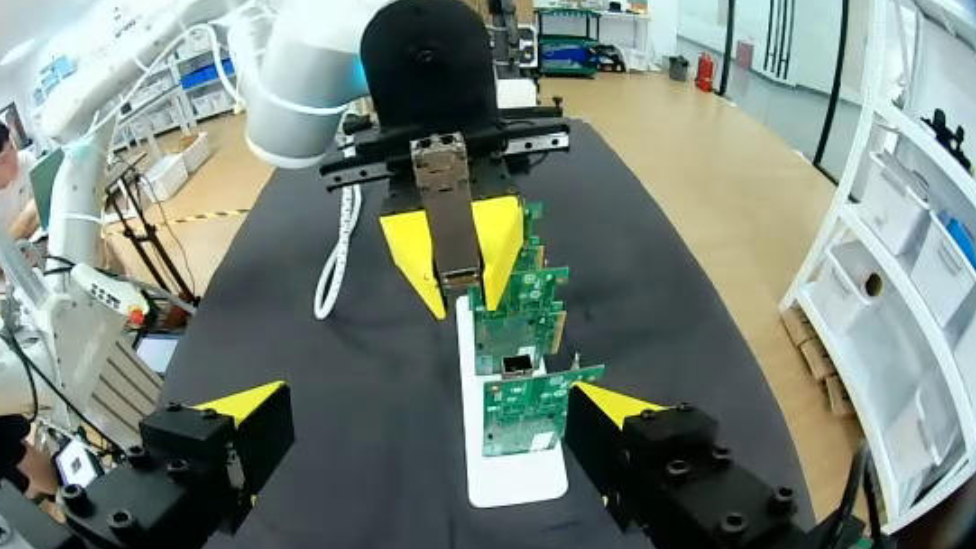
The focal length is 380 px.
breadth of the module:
1.2 cm.
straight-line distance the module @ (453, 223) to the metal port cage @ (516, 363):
10.2 cm.
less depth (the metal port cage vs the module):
The module.
